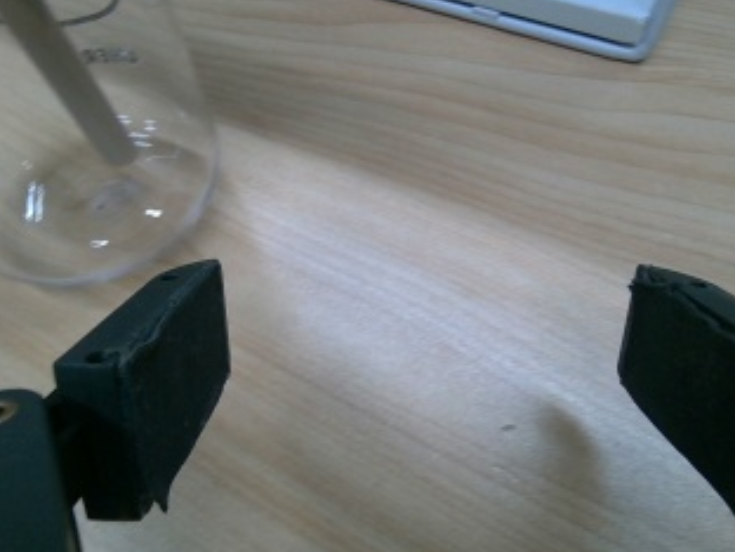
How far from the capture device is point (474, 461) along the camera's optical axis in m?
0.110

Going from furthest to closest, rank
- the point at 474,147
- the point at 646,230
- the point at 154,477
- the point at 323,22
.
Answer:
the point at 323,22 > the point at 474,147 > the point at 646,230 > the point at 154,477

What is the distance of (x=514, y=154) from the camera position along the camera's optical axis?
158mm

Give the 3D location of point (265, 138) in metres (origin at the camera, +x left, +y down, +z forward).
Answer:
(0.033, -0.045, 0.167)

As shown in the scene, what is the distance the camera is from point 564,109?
0.167 metres

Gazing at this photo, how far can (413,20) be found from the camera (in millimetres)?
198

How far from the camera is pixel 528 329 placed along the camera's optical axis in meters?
0.126

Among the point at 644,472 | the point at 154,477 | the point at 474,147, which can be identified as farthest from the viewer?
the point at 474,147

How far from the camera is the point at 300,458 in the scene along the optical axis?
0.112m

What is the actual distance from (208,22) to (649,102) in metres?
0.167

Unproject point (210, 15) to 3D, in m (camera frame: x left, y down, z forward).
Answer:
(0.063, -0.105, 0.207)

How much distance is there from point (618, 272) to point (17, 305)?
0.522 feet

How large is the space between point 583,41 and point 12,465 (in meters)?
0.198

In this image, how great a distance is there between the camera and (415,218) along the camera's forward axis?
146 millimetres

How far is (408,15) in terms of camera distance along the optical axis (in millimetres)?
200

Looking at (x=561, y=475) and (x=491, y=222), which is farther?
(x=491, y=222)

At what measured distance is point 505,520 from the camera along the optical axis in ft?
0.339

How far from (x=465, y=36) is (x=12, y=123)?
16.3 cm

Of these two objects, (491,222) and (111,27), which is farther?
(111,27)

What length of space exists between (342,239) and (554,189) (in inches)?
2.52

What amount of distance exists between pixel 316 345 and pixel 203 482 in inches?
1.53

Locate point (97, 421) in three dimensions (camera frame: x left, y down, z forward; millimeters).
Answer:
(33, 18, 63)

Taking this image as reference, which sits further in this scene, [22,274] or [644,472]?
[22,274]
